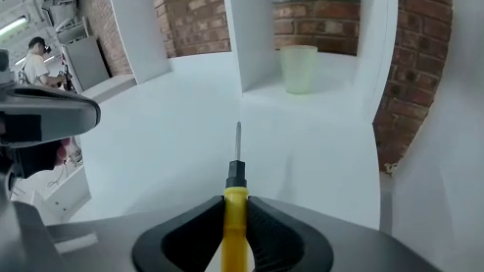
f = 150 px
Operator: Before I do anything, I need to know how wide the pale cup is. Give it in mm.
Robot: 68
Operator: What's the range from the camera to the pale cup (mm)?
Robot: 279
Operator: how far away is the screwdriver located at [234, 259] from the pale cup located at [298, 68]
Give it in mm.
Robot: 317
